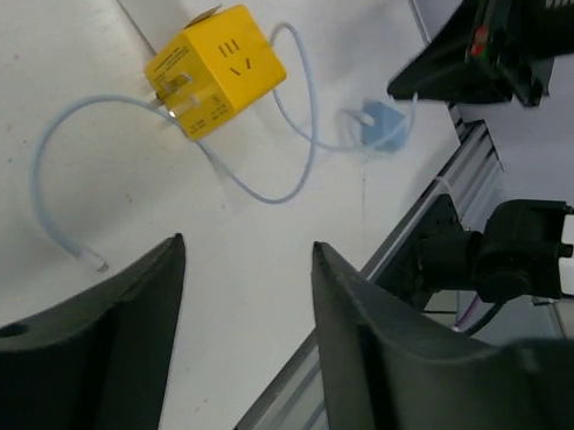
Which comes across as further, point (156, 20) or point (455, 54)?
point (455, 54)

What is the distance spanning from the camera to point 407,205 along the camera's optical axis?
52.8 cm

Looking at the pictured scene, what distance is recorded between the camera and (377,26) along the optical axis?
0.52m

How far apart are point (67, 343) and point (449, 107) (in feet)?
2.26

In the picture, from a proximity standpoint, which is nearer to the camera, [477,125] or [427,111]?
[427,111]

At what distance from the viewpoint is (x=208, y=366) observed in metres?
0.32

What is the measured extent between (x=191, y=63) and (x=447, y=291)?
40.8 centimetres

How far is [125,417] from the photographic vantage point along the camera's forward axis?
8.8cm

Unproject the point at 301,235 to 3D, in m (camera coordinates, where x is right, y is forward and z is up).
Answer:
(0.012, 0.401, -0.018)

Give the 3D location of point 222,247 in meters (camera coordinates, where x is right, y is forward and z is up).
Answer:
(-0.048, 0.340, -0.024)

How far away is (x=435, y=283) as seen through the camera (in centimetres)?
49.8

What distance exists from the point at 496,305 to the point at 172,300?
403mm

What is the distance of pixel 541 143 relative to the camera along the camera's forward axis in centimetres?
66.7

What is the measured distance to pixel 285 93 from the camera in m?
0.40

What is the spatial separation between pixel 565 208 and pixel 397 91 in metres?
0.20

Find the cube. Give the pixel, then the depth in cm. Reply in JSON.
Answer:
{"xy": [215, 70], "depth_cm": 27.0}

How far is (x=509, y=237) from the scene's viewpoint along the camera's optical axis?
41.8cm

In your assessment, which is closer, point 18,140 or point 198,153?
point 18,140
